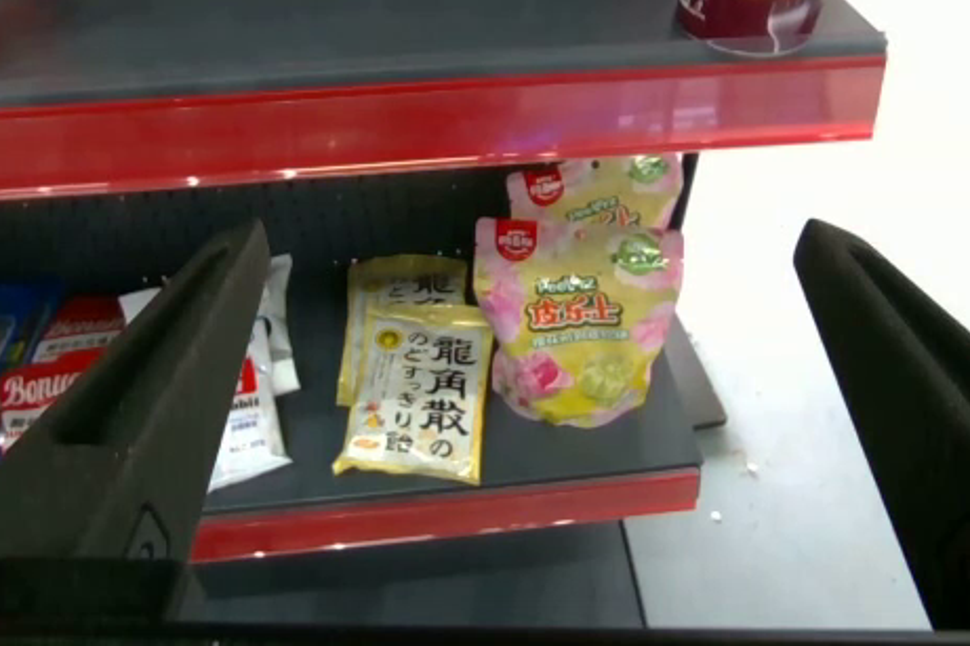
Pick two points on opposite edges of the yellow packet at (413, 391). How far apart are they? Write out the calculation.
Actual span ~ 12.4 cm
Edges: (359, 386), (485, 398)
Span in the image = sqrt((485 - 359)**2 + (398 - 386)**2) = 127 px
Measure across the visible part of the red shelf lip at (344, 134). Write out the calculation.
Actual span ~ 3.8 cm
Edges: (341, 87), (347, 174)
Span in the image = sqrt((347 - 341)**2 + (174 - 87)**2) = 87 px
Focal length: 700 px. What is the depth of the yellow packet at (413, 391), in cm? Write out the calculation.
Depth = focal length * actual span / span in the image = 700 * 12.4 / 127 = 68.3 cm
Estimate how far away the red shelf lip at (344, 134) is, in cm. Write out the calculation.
Depth = focal length * actual span / span in the image = 700 * 3.8 / 87 = 30.6 cm
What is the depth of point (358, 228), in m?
0.805
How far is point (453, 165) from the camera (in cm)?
32.5
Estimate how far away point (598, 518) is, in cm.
67.7
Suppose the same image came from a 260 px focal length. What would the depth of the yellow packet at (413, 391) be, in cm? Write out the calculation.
Depth = focal length * actual span / span in the image = 260 * 12.4 / 127 = 25.4 cm
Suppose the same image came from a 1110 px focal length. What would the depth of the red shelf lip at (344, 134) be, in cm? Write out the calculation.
Depth = focal length * actual span / span in the image = 1110 * 3.8 / 87 = 48.5 cm
